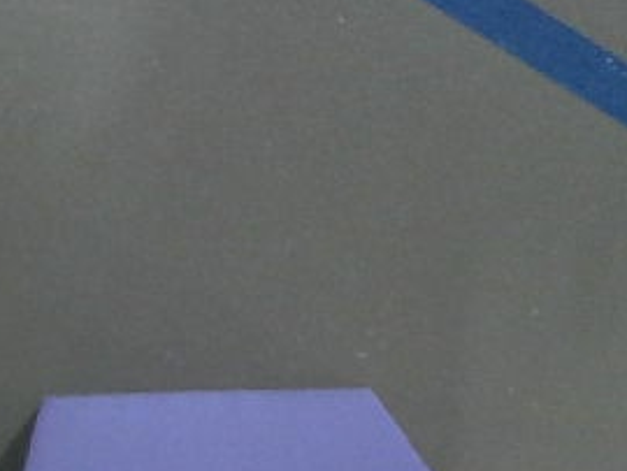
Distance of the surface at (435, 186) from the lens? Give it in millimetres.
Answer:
That's 205 mm.
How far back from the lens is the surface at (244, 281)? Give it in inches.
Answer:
About 7.9 in.
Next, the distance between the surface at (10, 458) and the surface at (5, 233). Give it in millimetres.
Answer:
I'd say 42 mm.
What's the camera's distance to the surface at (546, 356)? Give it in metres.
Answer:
The camera is 0.214 m from the surface at (546, 356).
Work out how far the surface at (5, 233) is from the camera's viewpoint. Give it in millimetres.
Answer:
The depth is 192 mm.
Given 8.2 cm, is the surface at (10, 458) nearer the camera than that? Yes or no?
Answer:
no
